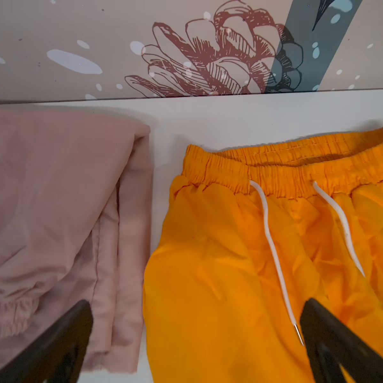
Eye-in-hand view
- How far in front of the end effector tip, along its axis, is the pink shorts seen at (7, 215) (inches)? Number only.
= 5
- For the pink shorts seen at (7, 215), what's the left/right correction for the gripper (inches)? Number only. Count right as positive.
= -8
